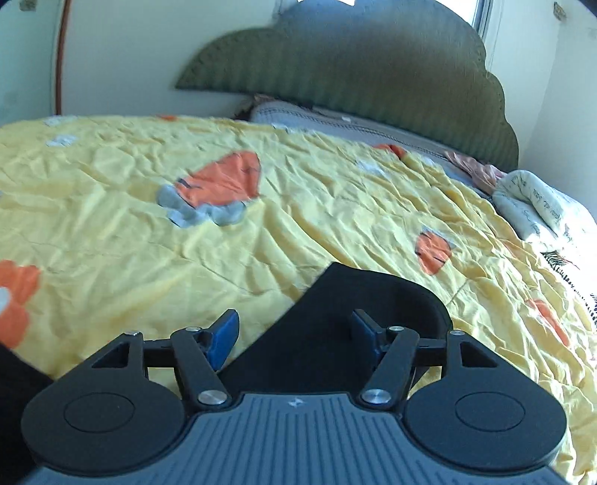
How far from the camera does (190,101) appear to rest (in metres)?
1.116

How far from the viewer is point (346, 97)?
1167mm

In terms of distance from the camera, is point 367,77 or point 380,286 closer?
point 380,286

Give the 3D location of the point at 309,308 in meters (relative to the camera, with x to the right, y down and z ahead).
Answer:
(0.009, 0.035, 0.163)

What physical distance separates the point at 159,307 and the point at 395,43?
142.4 centimetres

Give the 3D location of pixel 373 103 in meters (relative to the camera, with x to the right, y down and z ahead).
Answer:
(0.385, -0.705, 1.193)

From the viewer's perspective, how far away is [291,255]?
9.27 inches

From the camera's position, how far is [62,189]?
0.766 feet

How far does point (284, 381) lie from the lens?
12.6cm

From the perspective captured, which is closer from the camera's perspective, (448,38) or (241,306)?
(241,306)

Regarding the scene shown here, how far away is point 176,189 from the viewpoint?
0.274m

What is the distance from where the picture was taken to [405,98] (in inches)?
46.28

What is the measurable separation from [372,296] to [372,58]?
130.0cm

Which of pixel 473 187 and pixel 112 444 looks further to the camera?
pixel 473 187

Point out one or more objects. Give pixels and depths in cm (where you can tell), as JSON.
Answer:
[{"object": "pants", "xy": [335, 302], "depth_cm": 16.8}, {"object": "rolled white blanket", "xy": [537, 201]}, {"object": "green headboard", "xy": [373, 67], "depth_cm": 107.3}, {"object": "quilt", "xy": [298, 186], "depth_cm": 34.5}]

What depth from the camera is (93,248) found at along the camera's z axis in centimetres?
18.5

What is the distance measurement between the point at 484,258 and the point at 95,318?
1.316ft

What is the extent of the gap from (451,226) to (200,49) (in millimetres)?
1243
